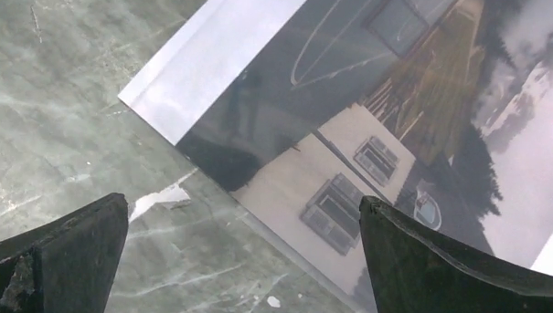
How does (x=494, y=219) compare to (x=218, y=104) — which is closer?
(x=218, y=104)

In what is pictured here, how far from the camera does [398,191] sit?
0.241 meters

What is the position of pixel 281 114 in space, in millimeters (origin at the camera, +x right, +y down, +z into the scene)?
(2, -23, 218)

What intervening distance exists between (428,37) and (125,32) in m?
0.177

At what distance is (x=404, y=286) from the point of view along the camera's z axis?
0.342 feet

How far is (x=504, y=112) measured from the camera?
0.265 metres

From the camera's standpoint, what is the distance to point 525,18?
0.270 meters

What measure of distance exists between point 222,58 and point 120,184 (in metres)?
0.084

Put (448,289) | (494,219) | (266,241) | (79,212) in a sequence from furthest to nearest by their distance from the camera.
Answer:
(494,219) → (266,241) → (79,212) → (448,289)

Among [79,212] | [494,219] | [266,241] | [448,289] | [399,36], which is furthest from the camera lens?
[494,219]

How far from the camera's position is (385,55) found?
0.237 metres

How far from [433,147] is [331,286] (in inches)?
4.13

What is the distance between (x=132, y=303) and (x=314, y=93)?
147 mm

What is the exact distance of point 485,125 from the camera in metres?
0.260

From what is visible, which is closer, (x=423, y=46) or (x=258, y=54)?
(x=258, y=54)

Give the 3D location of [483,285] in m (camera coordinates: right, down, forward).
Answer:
(0.036, 0.022, 0.070)

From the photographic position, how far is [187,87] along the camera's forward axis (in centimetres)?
20.3

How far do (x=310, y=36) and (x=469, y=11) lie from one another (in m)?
0.111

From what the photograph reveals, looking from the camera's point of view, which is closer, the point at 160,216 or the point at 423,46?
the point at 160,216

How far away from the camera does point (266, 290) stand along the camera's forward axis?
21.8 centimetres

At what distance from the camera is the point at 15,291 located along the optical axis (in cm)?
7.9

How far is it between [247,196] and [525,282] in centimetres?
15.5

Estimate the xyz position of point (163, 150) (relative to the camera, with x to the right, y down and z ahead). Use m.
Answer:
(-0.059, -0.003, 0.202)
